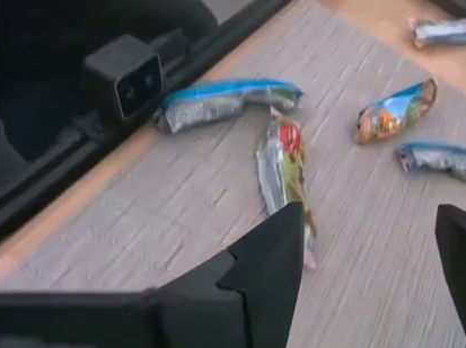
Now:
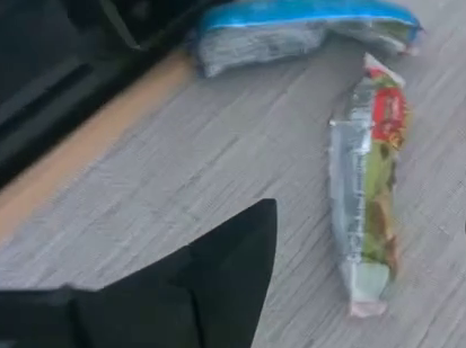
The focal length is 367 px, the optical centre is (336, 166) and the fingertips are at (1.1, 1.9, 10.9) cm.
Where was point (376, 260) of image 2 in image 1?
[304, 226]
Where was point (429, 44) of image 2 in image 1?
[311, 103]
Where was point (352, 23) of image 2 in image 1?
[259, 91]
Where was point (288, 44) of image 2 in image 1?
[221, 106]
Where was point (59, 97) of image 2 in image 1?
[69, 157]
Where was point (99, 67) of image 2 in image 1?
[95, 136]
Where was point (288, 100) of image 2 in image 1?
[225, 144]
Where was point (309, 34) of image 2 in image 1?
[234, 100]
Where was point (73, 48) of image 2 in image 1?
[75, 127]
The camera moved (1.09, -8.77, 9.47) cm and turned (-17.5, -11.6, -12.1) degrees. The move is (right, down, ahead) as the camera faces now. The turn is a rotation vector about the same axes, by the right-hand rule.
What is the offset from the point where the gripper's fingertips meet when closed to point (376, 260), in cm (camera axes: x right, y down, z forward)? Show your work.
Same point in image 1: (304, 226)
Lens distortion: small
Corrected for the turn = (304, 226) rotated by (17.5, 11.6, 12.1) degrees = (379, 113)
Shift in y = 113 − 260 = -147 px
Pixels from centre = 113 − 166 = -53 px
Depth = (focal length × move down − pixels from centre × move ahead) ÷ shift = (367 × (-8.77) − (-53) × 9.47) ÷ (-147) = (-3218.59 − (-501.91)) ÷ (-147) = -2716.68 ÷ (-147) = 18.5 cm
Right of the camera = (x − centre x) × depth ÷ focal length = (376 − 336) × 18.5 ÷ 367 = 2.0 cm
Down from the camera = (y − centre y) × depth ÷ focal length = (260 − 166) × 18.5 ÷ 367 = 4.7 cm
From the fingertips = (right, down, depth) − fingertips = (2.0, 4.7, 18.5) − (1.1, 1.9, 10.9) = (0.9, 2.8, 7.6) cm
Between the fingers? no
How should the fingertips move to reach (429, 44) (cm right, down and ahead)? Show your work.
Same point in image 1: (311, 103)
Lens distortion: small
Corrected for the turn = (311, 103) rotated by (17.5, 11.6, 12.1) degrees = (416, -20)
Shift in y = -20 − 44 = -64 px
Pixels from centre = -20 − 166 = -186 px
Depth = (focal length × move down − pixels from centre × move ahead) ÷ shift = (367 × (-8.77) − (-186) × 9.47) ÷ (-64) = (-3218.59 − (-1761.42)) ÷ (-64) = -1457.17 ÷ (-64) = 22.8 cm
Right of the camera = (x − centre x) × depth ÷ focal length = (429 − 336) × 22.8 ÷ 367 = 5.8 cm
Down from the camera = (y − centre y) × depth ÷ focal length = (44 − 166) × 22.8 ÷ 367 = -7.6 cm
From the fingertips = (right, down, depth) − fingertips = (5.8, -7.6, 22.8) − (1.1, 1.9, 10.9) = (4.7, -9.5, 11.9) cm
Between the fingers? no
